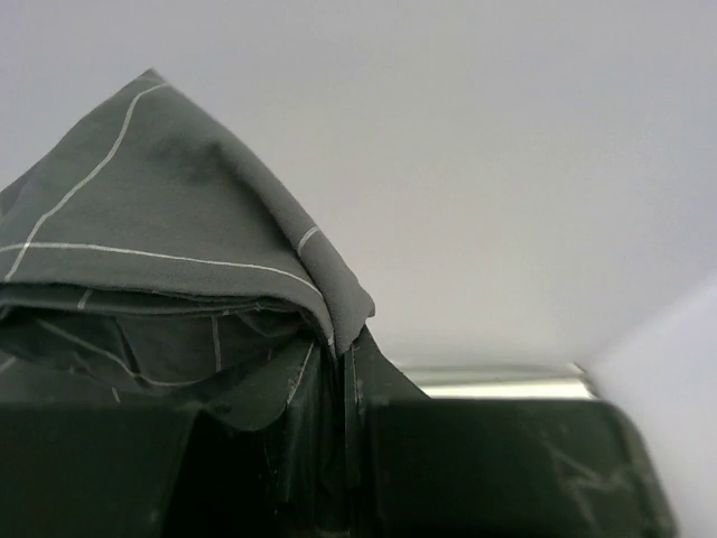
Can you tell how far the surface at (464, 35) is from the camera?
1. 43.1 inches 2. 13.3 inches 3. 23.9 inches
-> 2.
I need to know which is nearer the camera, the surface at (283, 214) or the surface at (351, 43).
1. the surface at (283, 214) 2. the surface at (351, 43)
-> 1.
How far away does the surface at (688, 314) sit from the point where this was shot?
1. 30.9 inches 2. 6.9 inches 3. 14.6 inches
-> 1.
From the camera's point of view, is the surface at (368, 110) or the surface at (638, 500) farther away?
1. the surface at (638, 500) 2. the surface at (368, 110)
-> 2.
distance from camera to the surface at (670, 100)?
1. 11.5 inches 2. 17.8 inches
-> 2.
Compute the norm of the vector from the surface at (638, 500) to the surface at (670, 100).
1. 11.1 inches 2. 22.1 inches
-> 2.
